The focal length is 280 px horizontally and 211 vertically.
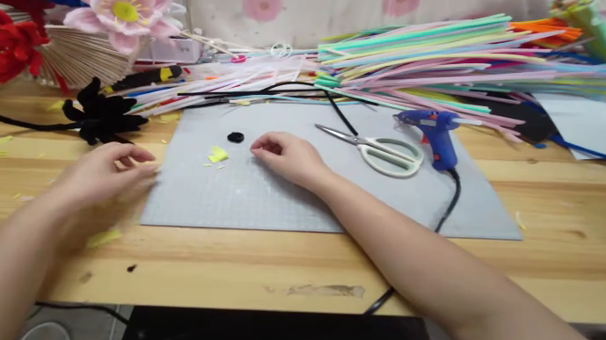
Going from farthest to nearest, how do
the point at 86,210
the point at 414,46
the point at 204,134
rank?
the point at 414,46, the point at 204,134, the point at 86,210

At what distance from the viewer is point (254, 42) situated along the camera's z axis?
1.798 ft

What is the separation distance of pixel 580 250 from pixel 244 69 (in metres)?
0.591

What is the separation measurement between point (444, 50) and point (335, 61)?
16.9cm

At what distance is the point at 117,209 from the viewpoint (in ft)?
1.052

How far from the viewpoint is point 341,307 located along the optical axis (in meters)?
0.307

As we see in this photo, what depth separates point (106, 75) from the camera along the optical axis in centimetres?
40.7

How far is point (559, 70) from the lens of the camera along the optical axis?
45.5 cm

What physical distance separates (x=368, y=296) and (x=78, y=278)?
294 millimetres

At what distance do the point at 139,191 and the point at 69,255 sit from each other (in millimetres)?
110

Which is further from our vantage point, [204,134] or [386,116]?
[386,116]

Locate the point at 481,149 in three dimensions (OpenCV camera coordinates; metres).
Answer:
(0.276, -0.049, 0.486)

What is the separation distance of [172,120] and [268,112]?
159 mm

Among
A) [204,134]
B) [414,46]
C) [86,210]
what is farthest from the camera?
[414,46]

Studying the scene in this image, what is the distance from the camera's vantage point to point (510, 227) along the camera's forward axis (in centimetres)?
39.9

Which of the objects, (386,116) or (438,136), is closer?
(438,136)

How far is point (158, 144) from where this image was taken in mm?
386

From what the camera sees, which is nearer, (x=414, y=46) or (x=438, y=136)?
(x=438, y=136)

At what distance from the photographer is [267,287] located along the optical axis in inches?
11.88

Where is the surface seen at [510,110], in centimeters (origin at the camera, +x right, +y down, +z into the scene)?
(34.5, -14.0, 51.9)

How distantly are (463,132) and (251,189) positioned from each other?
1.252 ft

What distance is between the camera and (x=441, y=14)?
1.745 feet

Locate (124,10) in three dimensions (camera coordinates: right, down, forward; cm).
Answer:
(-21.1, -25.1, 27.5)
